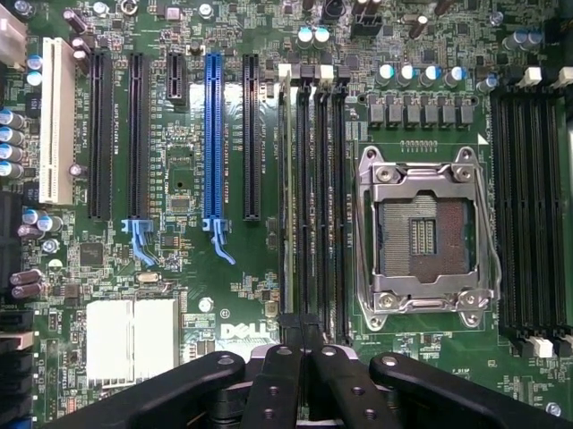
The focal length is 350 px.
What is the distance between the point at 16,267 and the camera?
183 millimetres

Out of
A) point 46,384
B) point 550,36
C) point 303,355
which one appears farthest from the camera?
point 550,36

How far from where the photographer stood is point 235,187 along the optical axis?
0.643ft

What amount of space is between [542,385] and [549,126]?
0.493 ft

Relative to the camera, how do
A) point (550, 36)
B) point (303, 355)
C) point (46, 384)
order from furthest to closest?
point (550, 36)
point (46, 384)
point (303, 355)

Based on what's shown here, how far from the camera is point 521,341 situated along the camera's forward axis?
19.0 centimetres

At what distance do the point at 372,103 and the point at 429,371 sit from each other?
0.497 feet

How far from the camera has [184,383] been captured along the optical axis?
3.44 inches

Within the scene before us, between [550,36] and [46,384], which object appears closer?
[46,384]

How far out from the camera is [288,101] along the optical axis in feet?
0.637

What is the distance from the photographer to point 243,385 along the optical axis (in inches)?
3.79

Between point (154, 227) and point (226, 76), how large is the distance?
0.308 feet

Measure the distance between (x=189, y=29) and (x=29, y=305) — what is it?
0.176 metres

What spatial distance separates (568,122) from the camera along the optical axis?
0.207 metres

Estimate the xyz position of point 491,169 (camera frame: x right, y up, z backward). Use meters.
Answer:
(0.121, 0.029, -0.205)

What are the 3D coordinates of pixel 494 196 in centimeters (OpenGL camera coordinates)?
(12.1, 1.3, -20.3)

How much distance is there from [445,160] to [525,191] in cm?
5.0

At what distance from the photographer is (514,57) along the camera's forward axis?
0.684 feet

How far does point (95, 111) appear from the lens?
19.1 cm

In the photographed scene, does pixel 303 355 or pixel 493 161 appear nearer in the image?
pixel 303 355

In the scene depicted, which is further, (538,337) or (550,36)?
(550,36)

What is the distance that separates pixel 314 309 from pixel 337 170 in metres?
0.078

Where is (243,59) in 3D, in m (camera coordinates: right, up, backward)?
(-0.023, 0.088, -0.193)
